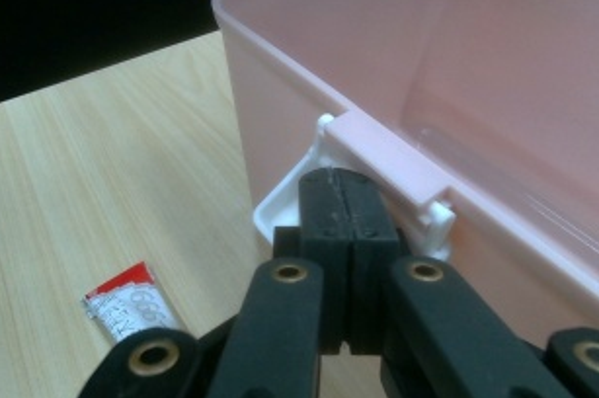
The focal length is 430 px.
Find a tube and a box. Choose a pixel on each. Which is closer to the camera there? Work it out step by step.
Tube: at (131, 311), depth ≈ 19.3 cm
Box: at (516, 108), depth ≈ 24.0 cm
Comparison: 19.3 < 24.0
Answer: tube
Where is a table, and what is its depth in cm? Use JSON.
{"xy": [47, 196], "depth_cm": 25.9}
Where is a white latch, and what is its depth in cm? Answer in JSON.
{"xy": [281, 209], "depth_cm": 9.7}
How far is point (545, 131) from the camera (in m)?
0.23
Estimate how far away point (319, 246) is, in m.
0.07
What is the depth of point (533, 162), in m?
0.24
